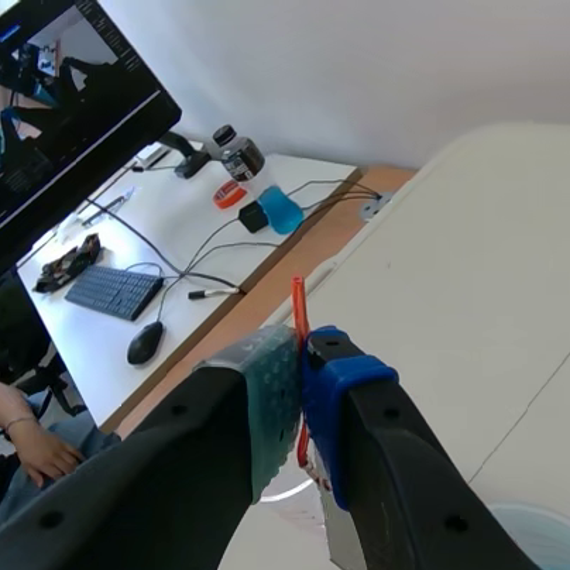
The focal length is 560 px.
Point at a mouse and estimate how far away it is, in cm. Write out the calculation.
Position in the image: (144, 344)
Opposite edges: (128, 362), (163, 327)
Size in the image = √((163 − 128)² + (362 − 327)²) = 49 px
True size ≈ 9.3 cm
Depth = focal length × true size / size in the image = 560 × 9.3 / 49 = 106.3 cm
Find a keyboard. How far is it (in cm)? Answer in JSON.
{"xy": [103, 289], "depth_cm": 134.2}
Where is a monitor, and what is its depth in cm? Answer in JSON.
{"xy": [31, 113], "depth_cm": 121.2}
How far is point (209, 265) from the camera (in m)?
1.162
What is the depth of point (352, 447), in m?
0.099
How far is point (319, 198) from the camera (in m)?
1.112
